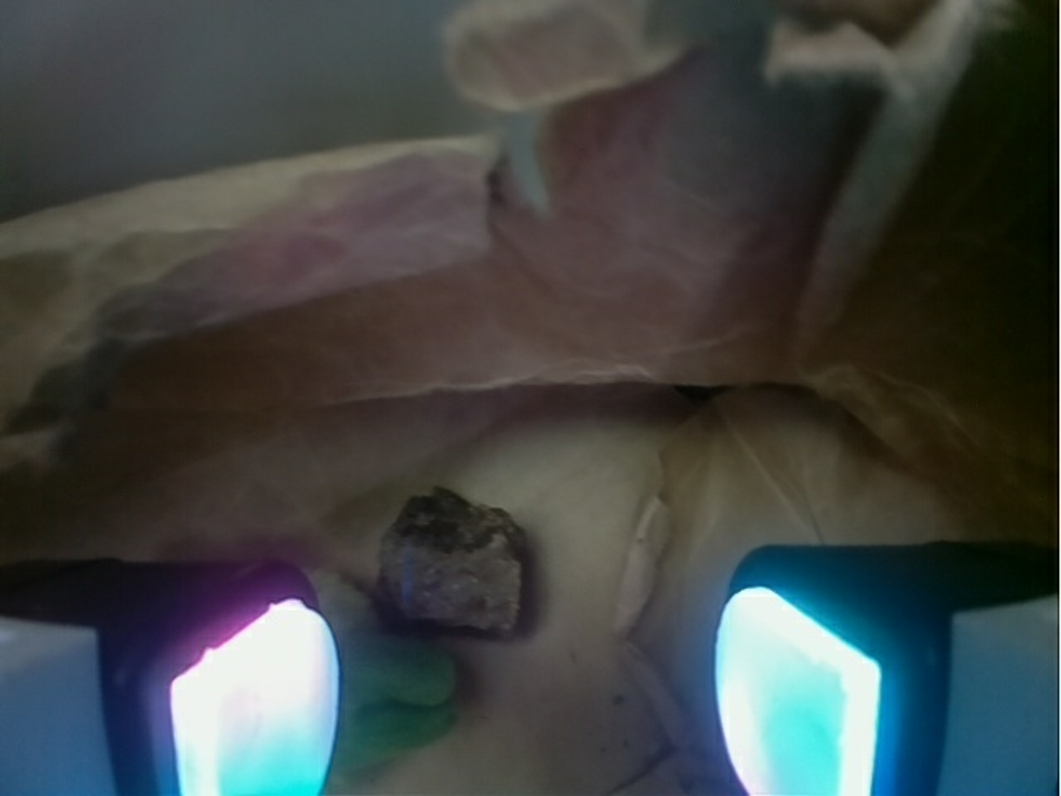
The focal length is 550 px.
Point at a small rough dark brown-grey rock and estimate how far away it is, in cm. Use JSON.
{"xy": [456, 559], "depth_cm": 9.9}
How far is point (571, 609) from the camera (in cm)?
12.3
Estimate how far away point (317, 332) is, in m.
0.080
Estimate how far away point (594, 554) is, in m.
0.126
